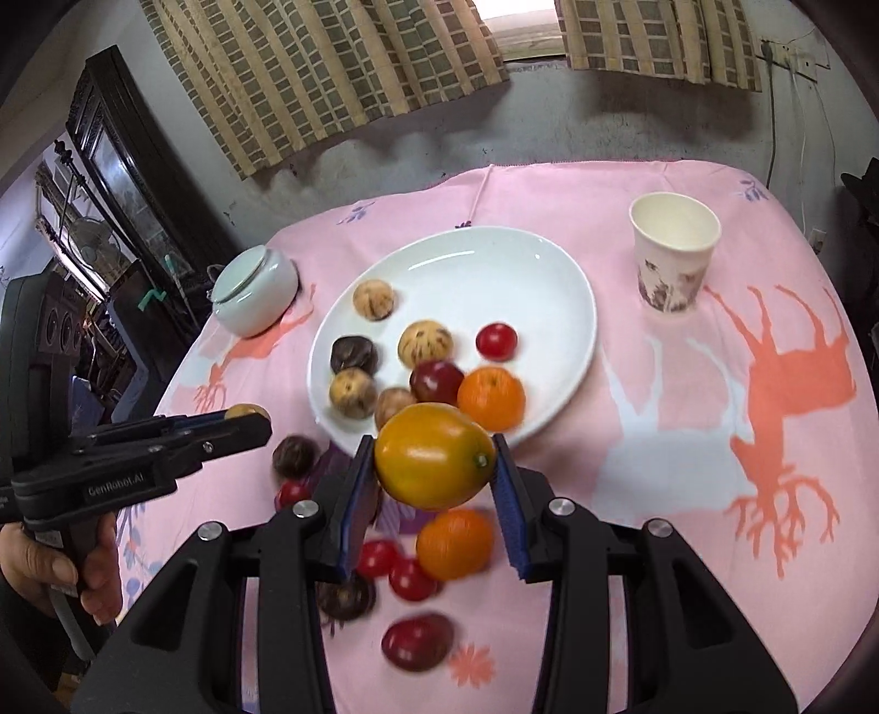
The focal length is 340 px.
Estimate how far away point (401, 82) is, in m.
0.545
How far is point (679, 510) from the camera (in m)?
0.152
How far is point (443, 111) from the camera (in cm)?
72.3
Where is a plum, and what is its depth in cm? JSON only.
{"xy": [418, 640], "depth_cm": 14.4}
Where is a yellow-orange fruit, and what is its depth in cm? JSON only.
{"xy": [434, 462], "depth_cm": 9.7}
